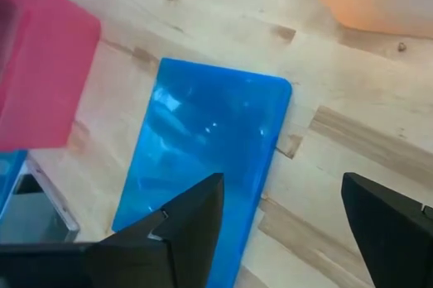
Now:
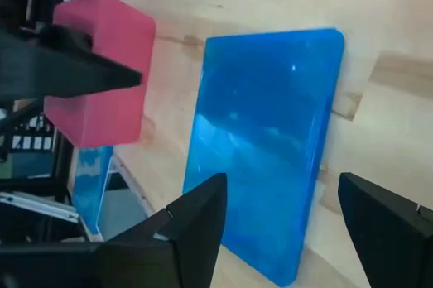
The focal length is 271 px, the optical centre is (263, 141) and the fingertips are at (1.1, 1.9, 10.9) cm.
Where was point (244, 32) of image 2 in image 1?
[201, 61]
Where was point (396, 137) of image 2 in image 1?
[329, 179]
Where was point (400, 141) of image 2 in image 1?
[329, 181]
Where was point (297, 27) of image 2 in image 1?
[251, 69]
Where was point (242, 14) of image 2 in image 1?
[201, 43]
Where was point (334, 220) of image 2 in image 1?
[270, 243]
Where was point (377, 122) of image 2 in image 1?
[313, 164]
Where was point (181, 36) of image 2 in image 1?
[131, 47]
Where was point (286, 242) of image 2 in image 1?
[224, 262]
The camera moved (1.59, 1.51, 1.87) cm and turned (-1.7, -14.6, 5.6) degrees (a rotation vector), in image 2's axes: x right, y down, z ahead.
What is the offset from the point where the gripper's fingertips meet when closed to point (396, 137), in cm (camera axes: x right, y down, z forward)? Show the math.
In image 1: (329, 179)
Lens distortion: small
With the camera's turn undone = (329, 179) rotated by (1.7, 14.6, -5.6) degrees = (412, 163)
Disparity in y = 163 - 137 = 26 px
Pixels from centre = 163 - 141 = 22 px
Depth = (focal length * move down - pixels from centre * move ahead) / disparity = (271 * 1.51 - 22 * 1.87) / 26 = (409.21 - 41.14) / 26 = 368.07 / 26 = 14.2 cm
Right of the camera = (x - centre x) * depth / focal length = (396 - 263) * 14.2 / 271 = 7.0 cm
Down from the camera = (y - centre y) * depth / focal length = (137 - 141) * 14.2 / 271 = -0.2 cm
Offset = (right, down, depth) - fingertips = (7.0, -0.2, 14.2) - (1.1, 1.9, 10.9) = (5.9, -2.1, 3.3) cm
Is that point where the fingertips would close? no
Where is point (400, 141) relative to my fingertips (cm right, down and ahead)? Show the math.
In image 1: (329, 181)
Lens distortion: small
With the camera's turn undone = (329, 181) rotated by (1.7, 14.6, -5.6) degrees = (412, 166)
Disparity in y = 166 - 141 = 25 px
Pixels from centre = 166 - 141 = 25 px
Depth = (focal length * move down - pixels from centre * move ahead) / disparity = (271 * 1.51 - 25 * 1.87) / 25 = (409.21 - 46.75) / 25 = 362.46 / 25 = 14.5 cm
Right of the camera = (x - centre x) * depth / focal length = (400 - 263) * 14.5 / 271 = 7.3 cm
Down from the camera = (y - centre y) * depth / focal length = (141 - 141) * 14.5 / 271 = 0.0 cm
Offset = (right, down, depth) - fingertips = (7.3, 0.0, 14.5) - (1.1, 1.9, 10.9) = (6.2, -1.9, 3.6) cm
Is that point where the fingertips would close? no
